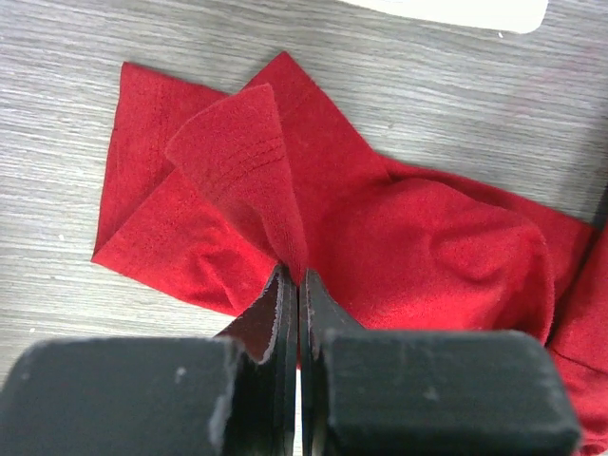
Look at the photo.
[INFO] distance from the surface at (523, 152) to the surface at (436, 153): 5 centimeters
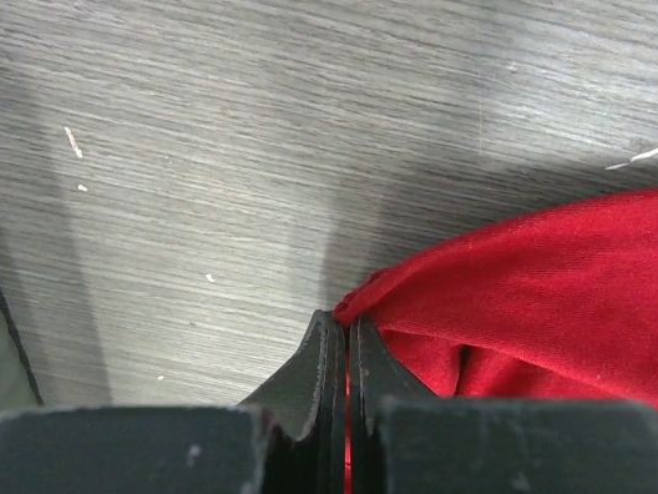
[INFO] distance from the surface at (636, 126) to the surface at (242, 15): 12 centimeters
